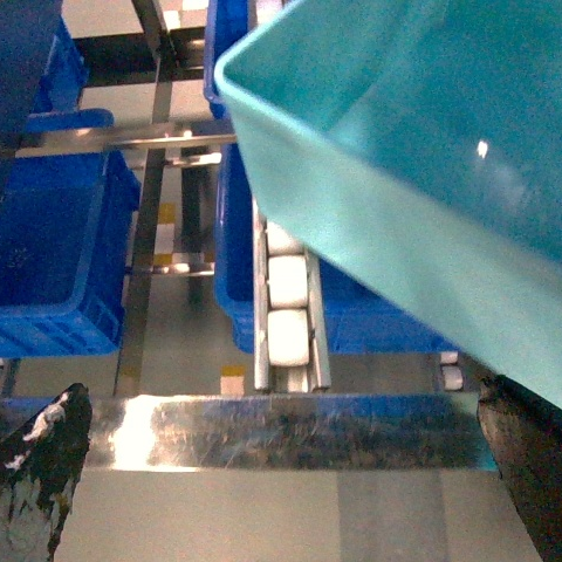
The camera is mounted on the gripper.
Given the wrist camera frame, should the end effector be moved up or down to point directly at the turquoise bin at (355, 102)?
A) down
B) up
B)
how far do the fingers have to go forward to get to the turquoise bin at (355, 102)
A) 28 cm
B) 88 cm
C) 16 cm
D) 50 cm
A)
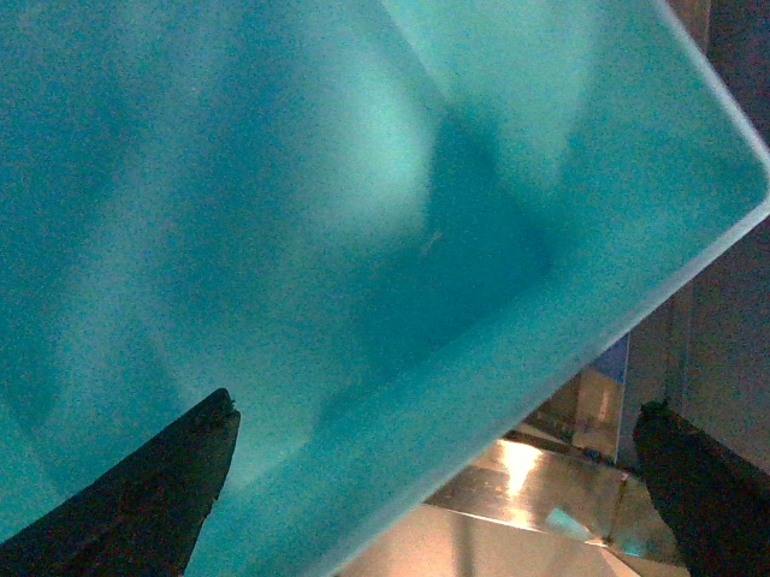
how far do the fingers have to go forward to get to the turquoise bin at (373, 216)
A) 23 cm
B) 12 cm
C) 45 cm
B)
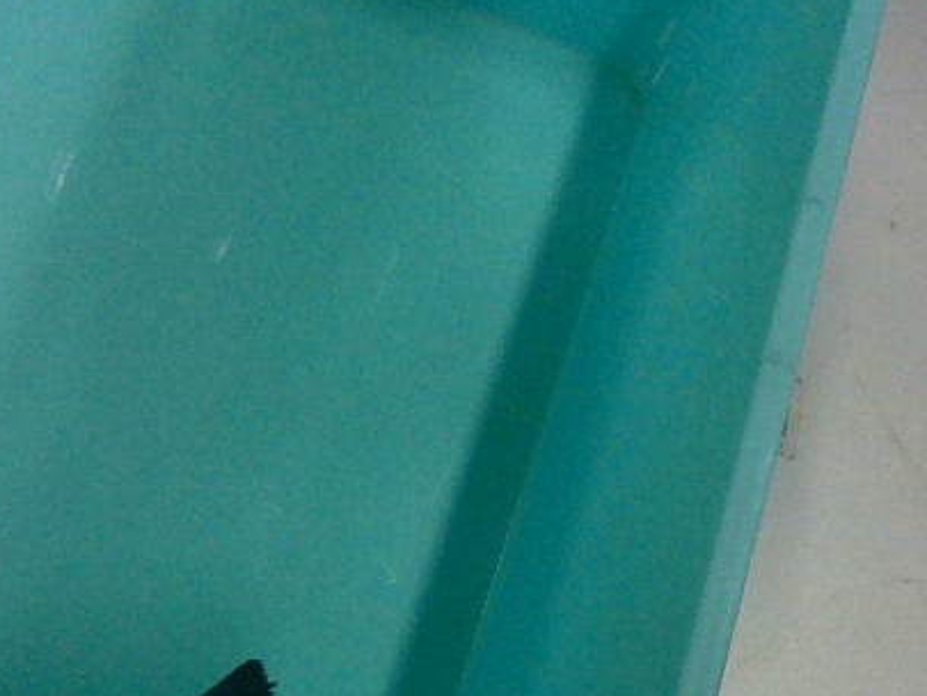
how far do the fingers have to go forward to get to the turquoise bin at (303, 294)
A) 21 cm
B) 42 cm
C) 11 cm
C)
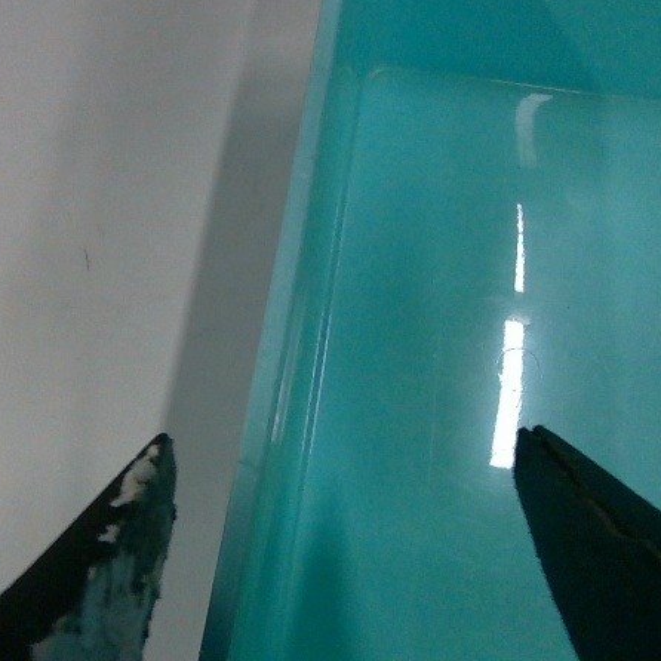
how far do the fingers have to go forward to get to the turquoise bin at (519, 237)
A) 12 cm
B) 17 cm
A)
